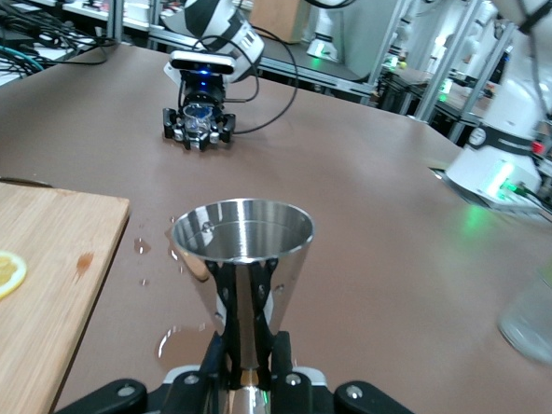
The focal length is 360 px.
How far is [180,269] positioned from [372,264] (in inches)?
9.83

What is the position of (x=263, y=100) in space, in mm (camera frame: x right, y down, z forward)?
(-38, -318, 1084)

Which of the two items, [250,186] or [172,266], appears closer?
[172,266]

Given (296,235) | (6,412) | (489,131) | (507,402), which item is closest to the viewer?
(296,235)

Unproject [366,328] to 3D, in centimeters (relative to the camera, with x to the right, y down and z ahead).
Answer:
(9.4, 12.6, 37.2)

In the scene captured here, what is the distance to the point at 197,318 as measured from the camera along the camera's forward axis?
324mm

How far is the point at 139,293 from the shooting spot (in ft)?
1.085

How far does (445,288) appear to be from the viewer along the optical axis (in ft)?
1.559

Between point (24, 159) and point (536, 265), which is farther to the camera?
point (536, 265)

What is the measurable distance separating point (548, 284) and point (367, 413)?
0.390 m

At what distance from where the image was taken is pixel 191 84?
2.117 feet

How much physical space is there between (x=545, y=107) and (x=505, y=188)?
177 millimetres

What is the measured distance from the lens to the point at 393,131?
118.4cm

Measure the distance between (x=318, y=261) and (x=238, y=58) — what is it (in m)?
0.466

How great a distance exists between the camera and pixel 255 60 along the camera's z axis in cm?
73.4

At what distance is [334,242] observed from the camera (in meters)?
0.498

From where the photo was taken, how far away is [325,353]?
329 mm

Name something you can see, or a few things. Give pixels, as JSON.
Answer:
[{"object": "jigger", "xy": [242, 253]}]
